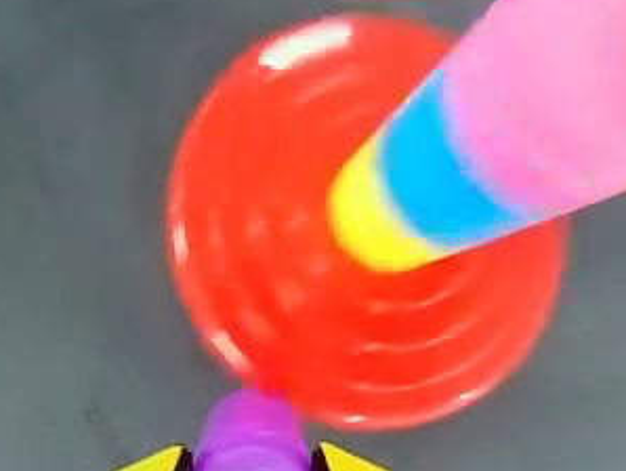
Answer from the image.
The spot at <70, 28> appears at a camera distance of 17.9 cm.
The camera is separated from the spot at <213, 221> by 15.5 cm.
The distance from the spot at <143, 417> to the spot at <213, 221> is 8.6 cm.
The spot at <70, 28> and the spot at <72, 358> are 15.8 cm apart.
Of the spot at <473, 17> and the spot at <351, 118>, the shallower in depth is the spot at <351, 118>.
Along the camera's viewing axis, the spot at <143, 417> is 16.2 cm out.
